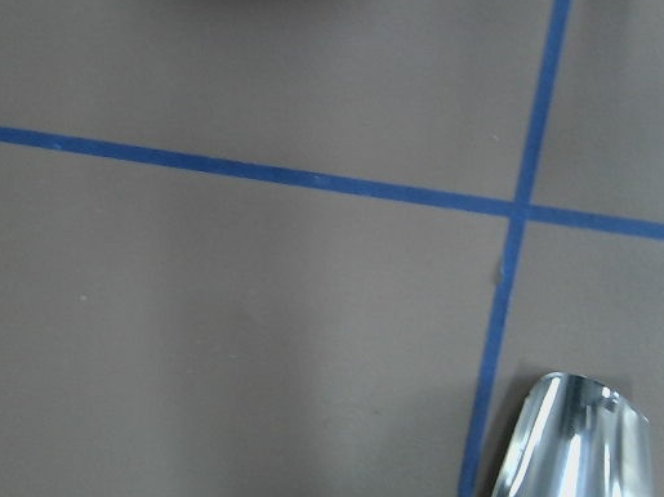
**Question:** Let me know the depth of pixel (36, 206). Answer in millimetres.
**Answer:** Roughly 371 mm.

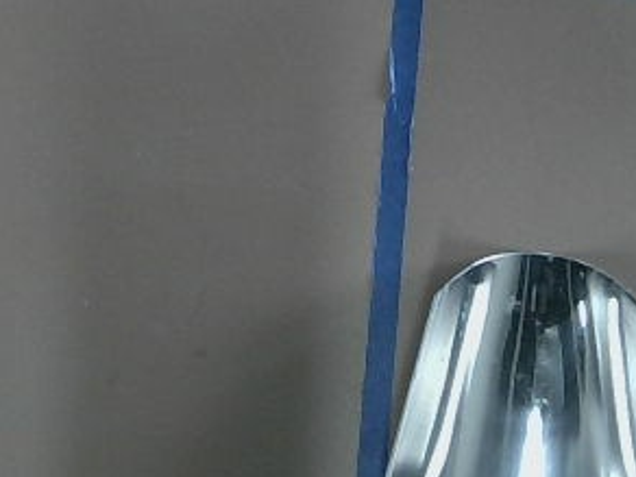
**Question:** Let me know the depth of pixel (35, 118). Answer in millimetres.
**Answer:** Roughly 357 mm.

